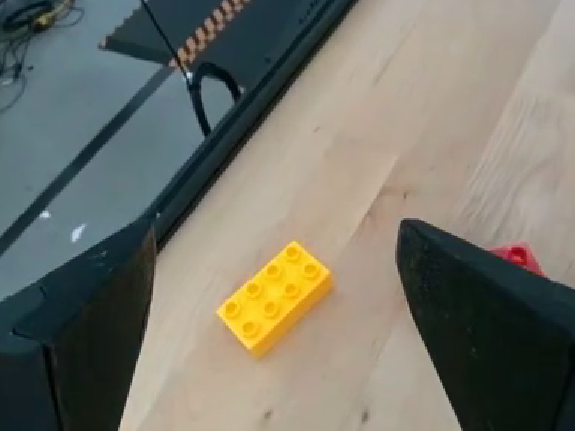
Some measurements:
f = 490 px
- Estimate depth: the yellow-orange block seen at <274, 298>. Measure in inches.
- Approx. 11.0 in.
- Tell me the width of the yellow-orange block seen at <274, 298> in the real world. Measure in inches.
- Approx. 1.3 in.
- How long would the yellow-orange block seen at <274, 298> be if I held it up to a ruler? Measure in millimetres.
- Approx. 63 mm.
